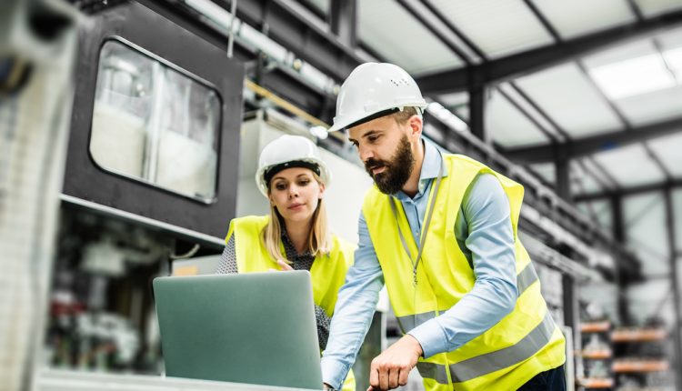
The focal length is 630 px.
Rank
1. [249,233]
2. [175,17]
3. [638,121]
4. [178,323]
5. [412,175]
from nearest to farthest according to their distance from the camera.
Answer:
[178,323] → [412,175] → [249,233] → [175,17] → [638,121]

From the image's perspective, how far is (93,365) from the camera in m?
3.18

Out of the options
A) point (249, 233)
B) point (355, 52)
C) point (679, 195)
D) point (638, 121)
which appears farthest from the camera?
point (679, 195)

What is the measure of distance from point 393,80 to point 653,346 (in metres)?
10.7

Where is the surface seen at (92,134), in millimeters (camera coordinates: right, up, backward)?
(-787, 194, -1996)

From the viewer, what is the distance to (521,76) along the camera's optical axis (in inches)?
251

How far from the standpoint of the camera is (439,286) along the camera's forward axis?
1.59 metres

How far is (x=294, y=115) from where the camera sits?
3.96m

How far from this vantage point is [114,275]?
3941mm

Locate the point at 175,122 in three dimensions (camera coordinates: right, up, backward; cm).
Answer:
(-63, 28, -238)

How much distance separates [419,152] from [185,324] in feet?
2.55

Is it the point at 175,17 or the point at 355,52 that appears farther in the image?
the point at 355,52

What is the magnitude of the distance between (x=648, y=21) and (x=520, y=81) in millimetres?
1611

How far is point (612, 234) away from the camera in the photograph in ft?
40.5

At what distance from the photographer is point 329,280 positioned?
1.97 metres

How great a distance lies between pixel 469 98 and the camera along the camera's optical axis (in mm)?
6539

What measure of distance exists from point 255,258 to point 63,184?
606 millimetres

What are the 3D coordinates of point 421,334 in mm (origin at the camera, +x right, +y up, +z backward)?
(178, -307, -1396)

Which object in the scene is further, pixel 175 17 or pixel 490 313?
pixel 175 17

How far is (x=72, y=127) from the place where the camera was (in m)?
1.89

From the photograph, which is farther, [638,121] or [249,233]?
[638,121]

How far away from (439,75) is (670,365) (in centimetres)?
778

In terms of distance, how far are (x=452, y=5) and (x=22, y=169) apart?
5837 millimetres
